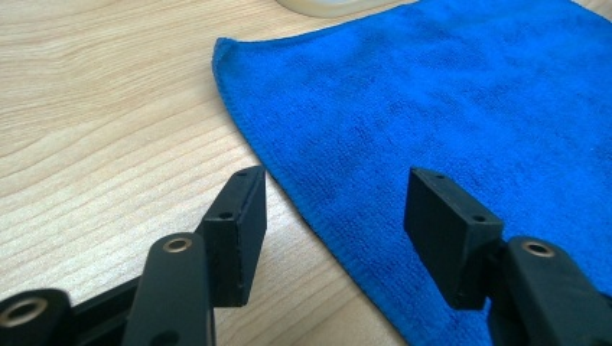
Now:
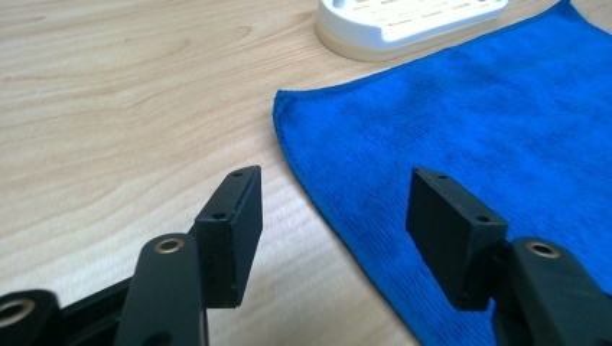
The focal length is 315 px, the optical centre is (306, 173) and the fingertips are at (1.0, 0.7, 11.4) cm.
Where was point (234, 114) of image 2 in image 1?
[175, 66]
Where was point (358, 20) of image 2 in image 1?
out of view
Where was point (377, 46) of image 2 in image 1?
[331, 1]
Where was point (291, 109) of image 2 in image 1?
[233, 58]
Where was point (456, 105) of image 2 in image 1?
[406, 59]
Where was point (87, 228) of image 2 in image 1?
[6, 178]
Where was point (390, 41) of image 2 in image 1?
out of view
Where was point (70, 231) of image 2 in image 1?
out of view
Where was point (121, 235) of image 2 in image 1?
[44, 185]
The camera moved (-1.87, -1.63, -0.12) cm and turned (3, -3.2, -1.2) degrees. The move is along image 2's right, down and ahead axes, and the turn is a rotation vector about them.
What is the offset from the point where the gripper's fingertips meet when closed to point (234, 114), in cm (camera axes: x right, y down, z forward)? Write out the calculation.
In image 1: (175, 66)
Lens distortion: small
Corrected for the turn = (175, 66) rotated by (-3, 3.2, 1.2) degrees = (199, 84)
Shift in x = 199 - 234 = -35 px
Pixels from centre = 199 - 306 = -107 px
Depth = (focal length * move right - pixels from centre * move ahead) / shift = (315 * (-1.87) - (-107) * (-0.12)) / (-35) = (-589.05 - 12.84) / (-35) = -601.89 / (-35) = 17.2 cm
Right of the camera = (x - centre x) * depth / focal length = (234 - 306) * 17.2 / 315 = -3.9 cm
Down from the camera = (y - centre y) * depth / focal length = (114 - 173) * 17.2 / 315 = -3.2 cm
Offset = (right, down, depth) - fingertips = (-3.9, -3.2, 17.2) - (1.0, 0.7, 11.4) = (-4.9, -3.9, 5.8) cm
Between the fingers? no
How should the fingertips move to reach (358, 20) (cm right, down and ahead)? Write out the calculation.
In image 1: out of view, so can't triangulate
Depth by eye ~ 18.9 cm
Right of the camera = (x - centre x) * depth / focal length = (358 - 306) * 18.9 / 315 = 3.1 cm
Down from the camera = (y - centre y) * depth / focal length = (20 - 173) * 18.9 / 315 = -9.2 cm
Offset = (right, down, depth) - fingertips = (3.1, -9.2, 18.9) - (1.0, 0.7, 11.4) = (2.1, -9.9, 7.5) cm
Between the fingers? no
